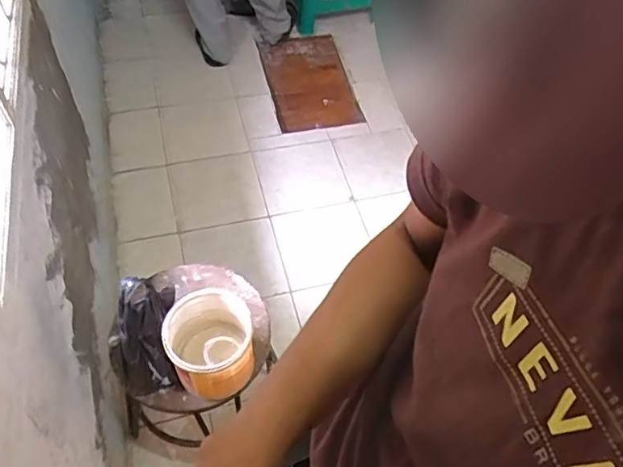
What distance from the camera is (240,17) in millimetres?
2621

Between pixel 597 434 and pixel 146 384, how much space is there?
1.010 metres

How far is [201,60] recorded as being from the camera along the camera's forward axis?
235.4 centimetres

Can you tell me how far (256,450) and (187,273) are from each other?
933mm

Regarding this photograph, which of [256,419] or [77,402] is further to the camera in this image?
[77,402]

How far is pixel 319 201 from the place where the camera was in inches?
76.50

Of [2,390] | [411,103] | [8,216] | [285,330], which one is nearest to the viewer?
[411,103]

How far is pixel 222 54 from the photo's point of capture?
2.370 meters

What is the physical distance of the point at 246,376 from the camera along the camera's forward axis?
1107 millimetres

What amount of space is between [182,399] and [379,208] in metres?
1.027

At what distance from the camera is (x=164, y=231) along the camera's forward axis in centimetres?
188.0

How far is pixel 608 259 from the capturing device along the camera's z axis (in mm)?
213

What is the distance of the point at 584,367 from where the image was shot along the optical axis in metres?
0.227

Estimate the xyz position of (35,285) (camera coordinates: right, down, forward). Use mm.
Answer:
(-524, 99, 1109)

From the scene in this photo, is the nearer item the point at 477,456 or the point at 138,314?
the point at 477,456

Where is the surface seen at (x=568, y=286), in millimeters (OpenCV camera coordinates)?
(106, 22, 233)

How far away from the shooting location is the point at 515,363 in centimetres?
26.4

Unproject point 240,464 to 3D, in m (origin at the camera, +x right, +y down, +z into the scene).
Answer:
(-0.043, 0.139, 0.347)

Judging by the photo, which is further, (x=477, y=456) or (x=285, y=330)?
(x=285, y=330)

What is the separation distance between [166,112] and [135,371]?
1.338 meters

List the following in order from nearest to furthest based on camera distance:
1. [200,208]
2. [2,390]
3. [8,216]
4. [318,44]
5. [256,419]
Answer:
1. [256,419]
2. [2,390]
3. [8,216]
4. [200,208]
5. [318,44]

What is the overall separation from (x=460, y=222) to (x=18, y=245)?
97.8 centimetres

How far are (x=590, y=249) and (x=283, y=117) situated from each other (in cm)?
212.0
